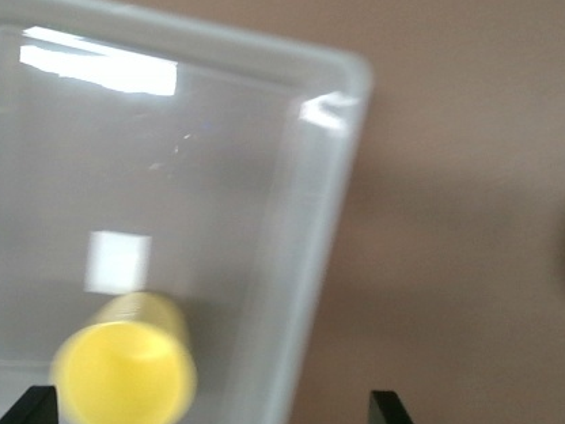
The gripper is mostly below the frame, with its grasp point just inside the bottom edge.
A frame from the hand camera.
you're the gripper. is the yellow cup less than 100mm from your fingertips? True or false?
false
